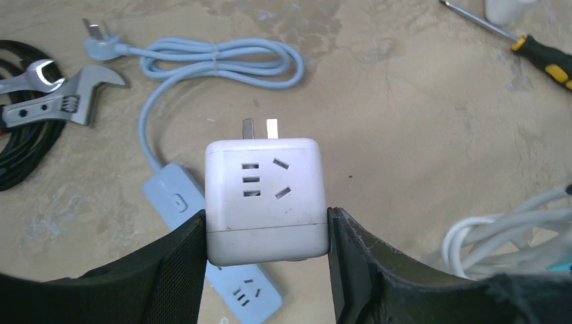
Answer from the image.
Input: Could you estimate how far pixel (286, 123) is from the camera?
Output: 31.8 cm
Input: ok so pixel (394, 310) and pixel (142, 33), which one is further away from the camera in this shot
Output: pixel (142, 33)
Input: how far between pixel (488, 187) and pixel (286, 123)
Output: 22.9 cm
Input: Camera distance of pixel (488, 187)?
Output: 31.0 cm
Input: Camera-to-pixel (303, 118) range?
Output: 31.9 cm
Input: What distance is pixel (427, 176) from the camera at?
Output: 31.1 cm
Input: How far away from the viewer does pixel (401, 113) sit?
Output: 32.1 cm
